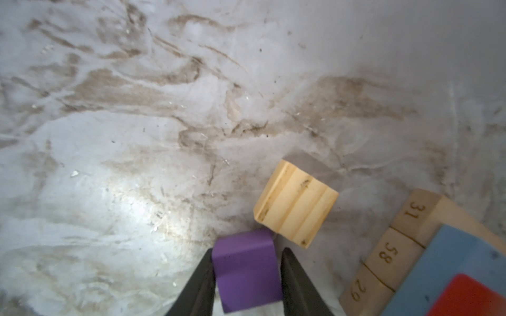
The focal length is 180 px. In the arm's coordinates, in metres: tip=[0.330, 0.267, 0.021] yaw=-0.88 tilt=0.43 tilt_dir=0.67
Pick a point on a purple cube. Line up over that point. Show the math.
Purple cube: at (245, 259)
Going straight down, the gripper lands at: (247, 258)
Gap right in the image ≈ -0.001 m
Gap up in the image ≈ 0.005 m
Image right, in the arm's axes = (cos(yaw), sin(yaw)) = (cos(-0.88), sin(-0.88)) = (0.637, -0.771)
Image up, in the arm's axes = (-sin(yaw), cos(yaw)) = (0.771, 0.637)
Move = gap right × image right + gap up × image up = -0.001 × (0.637, -0.771) + 0.005 × (0.771, 0.637) = (0.003, 0.004) m
Goal = tip + move = (0.330, 0.267) + (0.003, 0.004) = (0.333, 0.271) m
Distance to move = √(0.003² + 0.004²) = 0.005 m
Already lined up (within 0.02 m)? 0.005 < 0.02, so yes
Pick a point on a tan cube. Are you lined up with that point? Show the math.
Tan cube: at (296, 201)
Going straight down, the gripper lands at: (247, 258)
Gap right in the image ≈ 0.023 m
Gap up in the image ≈ 0.032 m
Image right, in the arm's axes = (cos(yaw), sin(yaw)) = (cos(-0.88), sin(-0.88)) = (0.637, -0.771)
Image up, in the arm's axes = (-sin(yaw), cos(yaw)) = (0.771, 0.637)
Move = gap right × image right + gap up × image up = 0.023 × (0.637, -0.771) + 0.032 × (0.771, 0.637) = (0.039, 0.003) m
Goal = tip + move = (0.330, 0.267) + (0.039, 0.003) = (0.369, 0.270) m
Distance to move = √(0.039² + 0.003²) = 0.039 m
Lined up (within 0.02 m)? 0.039 ≥ 0.02, so no
